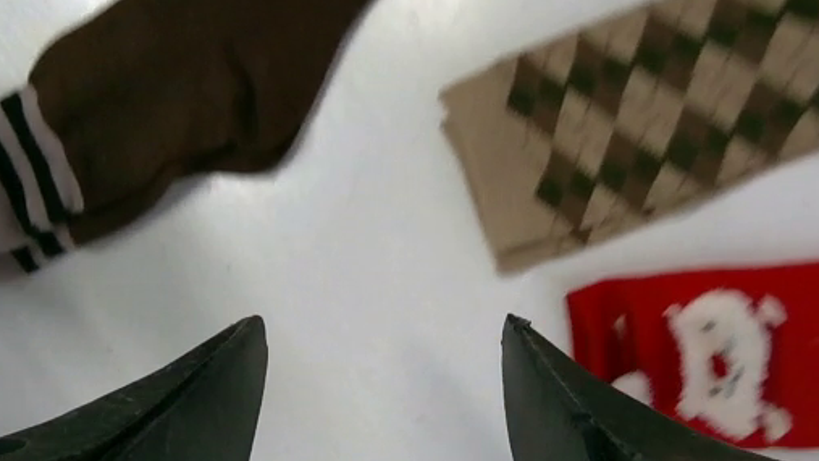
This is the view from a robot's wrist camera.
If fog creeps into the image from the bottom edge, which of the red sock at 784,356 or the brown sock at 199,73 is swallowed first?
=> the red sock
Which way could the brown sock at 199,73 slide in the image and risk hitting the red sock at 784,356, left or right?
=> right
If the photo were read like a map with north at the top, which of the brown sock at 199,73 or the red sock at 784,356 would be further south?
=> the red sock
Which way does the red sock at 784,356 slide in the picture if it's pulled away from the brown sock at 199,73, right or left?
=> right
